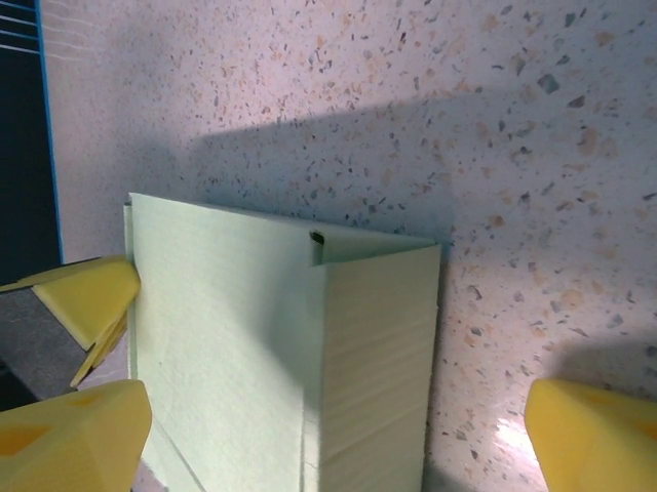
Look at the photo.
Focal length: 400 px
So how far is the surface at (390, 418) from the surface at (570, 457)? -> 4.0 cm
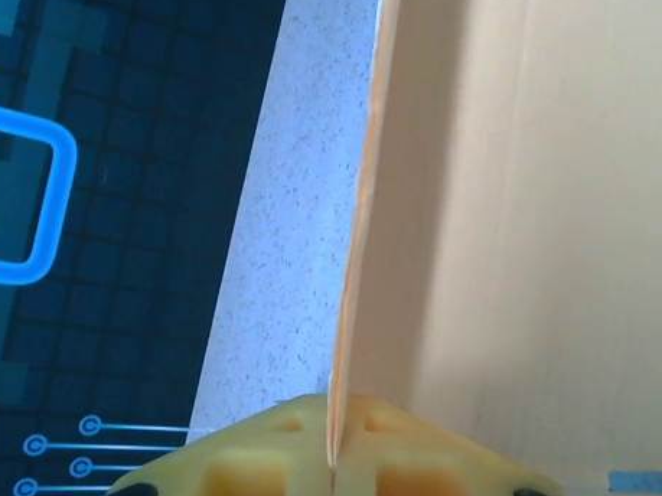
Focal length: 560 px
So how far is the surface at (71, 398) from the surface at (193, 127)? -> 25.1 cm
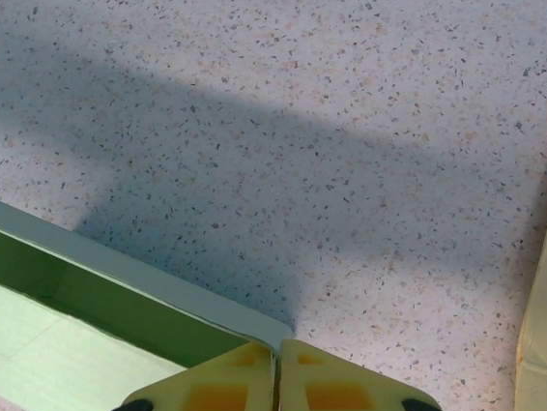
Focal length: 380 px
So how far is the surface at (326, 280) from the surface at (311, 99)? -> 10.8 cm
